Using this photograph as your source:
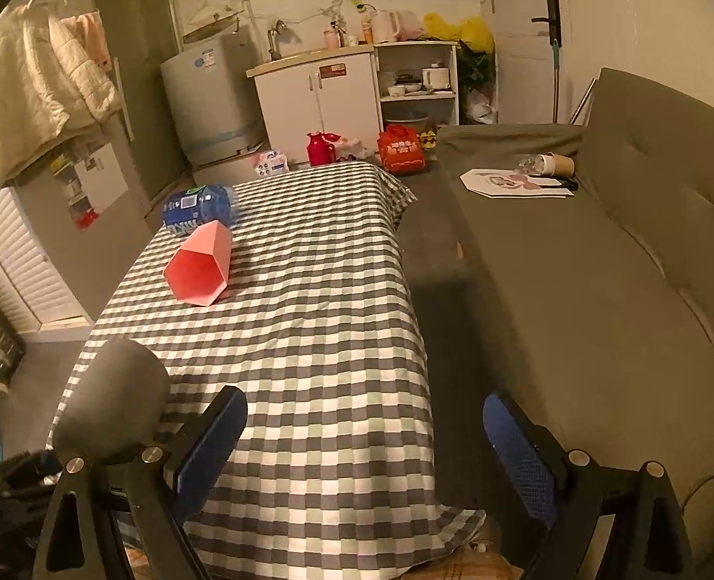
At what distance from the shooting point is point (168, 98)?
1.40 m

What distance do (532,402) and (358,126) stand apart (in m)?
1.76

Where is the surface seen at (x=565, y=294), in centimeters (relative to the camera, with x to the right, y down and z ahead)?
(39.4, 0.4, 49.5)

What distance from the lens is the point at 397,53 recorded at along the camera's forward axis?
1541 mm

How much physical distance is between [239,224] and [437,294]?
28.55 inches

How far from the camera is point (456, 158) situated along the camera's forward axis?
93.0 centimetres

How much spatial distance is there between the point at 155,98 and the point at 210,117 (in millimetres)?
427

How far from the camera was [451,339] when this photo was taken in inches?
33.59

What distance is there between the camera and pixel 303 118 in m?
1.67

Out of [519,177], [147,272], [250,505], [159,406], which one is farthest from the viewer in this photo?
[519,177]

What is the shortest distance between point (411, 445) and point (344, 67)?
6.195 feet

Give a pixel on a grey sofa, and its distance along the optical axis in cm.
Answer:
(620, 293), 46.6 cm

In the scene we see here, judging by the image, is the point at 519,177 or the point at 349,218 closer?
the point at 349,218

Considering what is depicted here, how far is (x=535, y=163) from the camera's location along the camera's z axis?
0.86 metres

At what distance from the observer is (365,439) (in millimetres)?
175

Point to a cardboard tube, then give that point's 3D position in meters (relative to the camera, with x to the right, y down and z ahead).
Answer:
(554, 165), at (0.647, -0.420, 0.822)

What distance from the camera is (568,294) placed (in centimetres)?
49.4

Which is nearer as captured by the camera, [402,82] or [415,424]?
[415,424]

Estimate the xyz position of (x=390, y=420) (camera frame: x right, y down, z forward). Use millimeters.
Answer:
(21, 81, 182)
